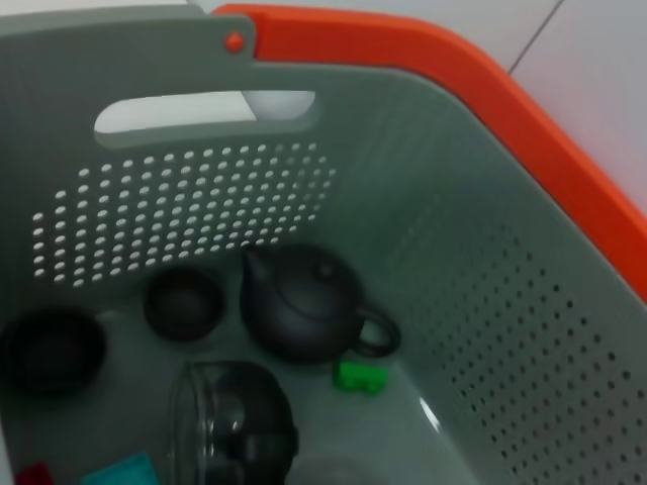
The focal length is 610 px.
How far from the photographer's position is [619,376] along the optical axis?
29.1 cm

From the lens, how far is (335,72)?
0.984 feet

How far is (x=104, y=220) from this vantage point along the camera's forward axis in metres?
0.311

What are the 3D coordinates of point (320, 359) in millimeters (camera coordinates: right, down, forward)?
(-6, 70, 374)

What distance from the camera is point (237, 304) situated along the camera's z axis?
15.49 inches

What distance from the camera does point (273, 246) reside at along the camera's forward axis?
40.0 centimetres

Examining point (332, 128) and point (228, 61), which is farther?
point (332, 128)

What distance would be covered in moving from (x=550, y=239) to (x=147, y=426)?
23.1cm

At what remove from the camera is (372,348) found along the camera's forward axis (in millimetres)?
401

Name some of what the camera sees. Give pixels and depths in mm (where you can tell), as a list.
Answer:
- small dark teacup (183, 301): 364 mm
- dark teapot (303, 303): 357 mm
- bin (485, 303): 344 mm
- green block (361, 376): 388 mm
- glass jar (233, 424)

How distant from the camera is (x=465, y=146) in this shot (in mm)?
328

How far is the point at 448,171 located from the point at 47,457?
25.5 cm

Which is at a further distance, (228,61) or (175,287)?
(175,287)

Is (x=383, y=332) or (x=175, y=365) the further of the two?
(x=383, y=332)

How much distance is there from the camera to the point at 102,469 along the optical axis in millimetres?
311

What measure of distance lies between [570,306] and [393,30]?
16.1 cm

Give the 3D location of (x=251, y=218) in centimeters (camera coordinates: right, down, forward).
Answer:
(-4.8, -1.6, 37.2)

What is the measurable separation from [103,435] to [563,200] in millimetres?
260
